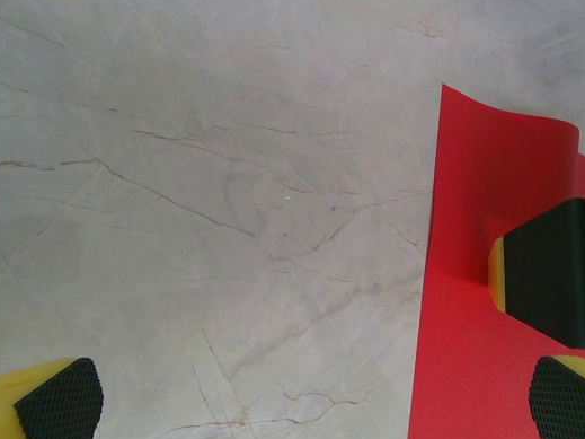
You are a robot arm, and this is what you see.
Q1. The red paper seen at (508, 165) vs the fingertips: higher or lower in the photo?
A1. higher

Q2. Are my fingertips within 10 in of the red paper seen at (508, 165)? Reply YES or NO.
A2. YES

